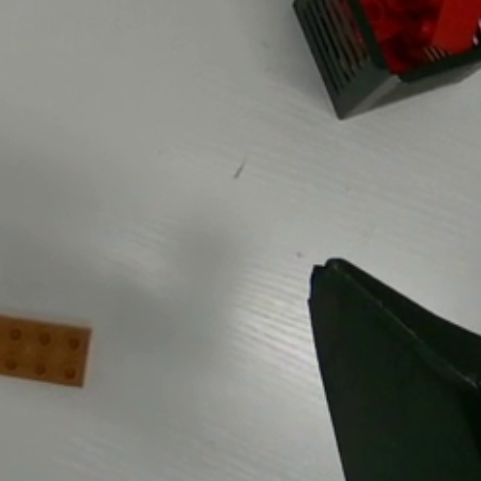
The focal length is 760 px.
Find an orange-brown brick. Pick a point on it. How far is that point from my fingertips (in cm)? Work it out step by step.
Where the fingertips would meet: pixel (125, 274), depth ≈ 14.9 cm
Orange-brown brick: pixel (29, 348), depth ≈ 41.8 cm
Forward = object depth − fingertip depth = 41.8 − 14.9 = 26.9 cm
Right of the fingertips ≈ -5.8 cm
Down from the fingertips ≈ 8.0 cm
Distance = √(forward² + right² + down²) = √(26.9² + (-5.8)² + 8.0²) = 28.7 cm
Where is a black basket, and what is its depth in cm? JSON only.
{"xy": [327, 35], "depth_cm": 39.3}
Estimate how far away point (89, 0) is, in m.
0.450
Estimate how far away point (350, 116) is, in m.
0.429
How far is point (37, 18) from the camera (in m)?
0.450
